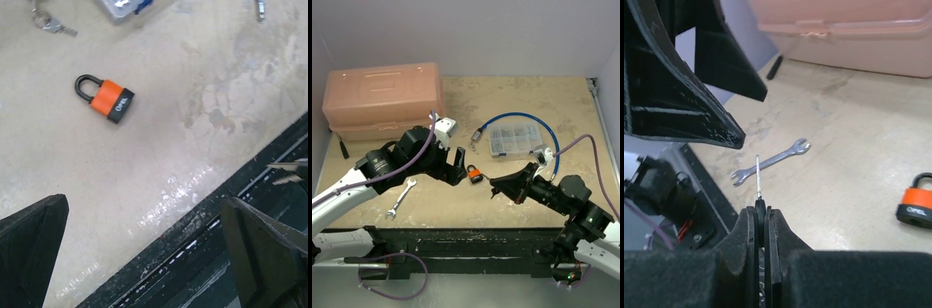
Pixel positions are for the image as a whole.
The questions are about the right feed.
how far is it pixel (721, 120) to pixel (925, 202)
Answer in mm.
Best guess: 266 millimetres.
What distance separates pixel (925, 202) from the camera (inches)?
It's 13.1 inches away.
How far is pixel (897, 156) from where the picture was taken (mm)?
About 412 millimetres from the camera.
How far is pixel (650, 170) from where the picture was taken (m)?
Looks like 0.460 metres.
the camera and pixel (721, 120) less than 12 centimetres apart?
No
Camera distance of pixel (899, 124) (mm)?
444 millimetres.
